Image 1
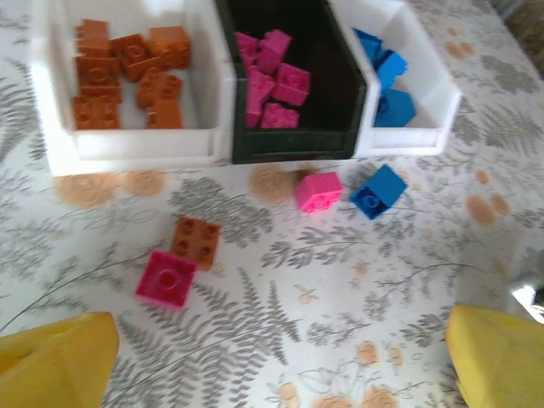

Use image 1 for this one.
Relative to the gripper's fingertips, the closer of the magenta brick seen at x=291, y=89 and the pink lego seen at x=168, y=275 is the pink lego.
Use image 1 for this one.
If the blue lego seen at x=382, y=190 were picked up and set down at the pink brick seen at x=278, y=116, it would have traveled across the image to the left.
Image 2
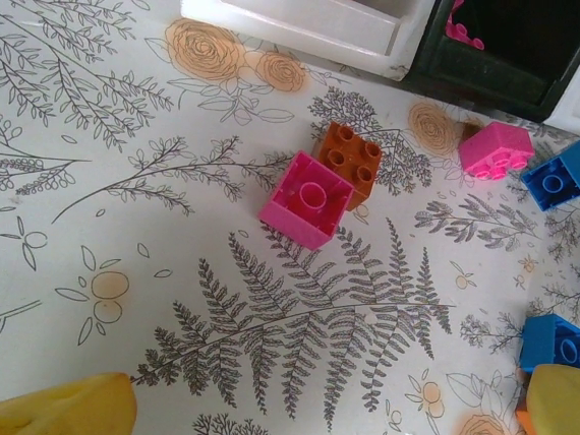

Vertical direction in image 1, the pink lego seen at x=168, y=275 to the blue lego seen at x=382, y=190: up.
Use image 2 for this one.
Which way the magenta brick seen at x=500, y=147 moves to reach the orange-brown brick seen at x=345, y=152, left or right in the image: left.
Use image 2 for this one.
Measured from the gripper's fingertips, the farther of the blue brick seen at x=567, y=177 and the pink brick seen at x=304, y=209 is the blue brick.
